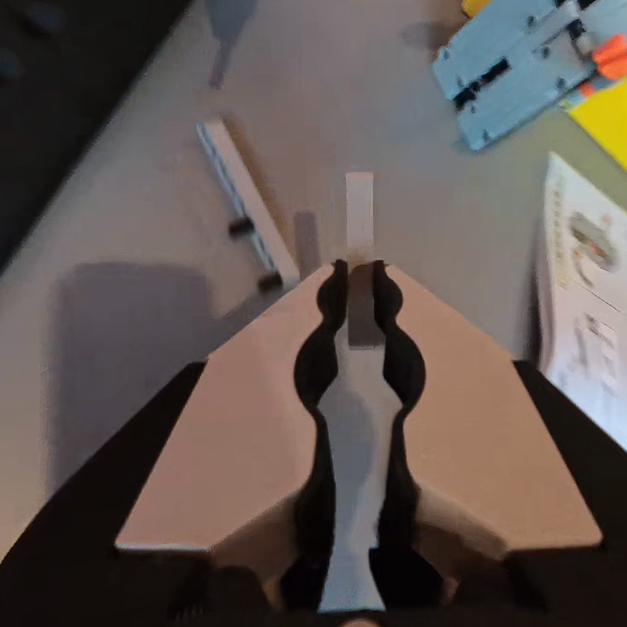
Input: Measure how far the surface at 127,185 and the surface at 430,73 are from each other. I need it in inches.
Output: around 7.2 in
Input: Is the surface at 447,508 or is the surface at 430,73 the farther one from the camera?
Output: the surface at 430,73
Input: Which object has the greater depth, the surface at 458,108 or the surface at 285,320?
Output: the surface at 458,108
Input: The surface at 424,313 or the surface at 127,185: which one is farther away from the camera?
Output: the surface at 127,185
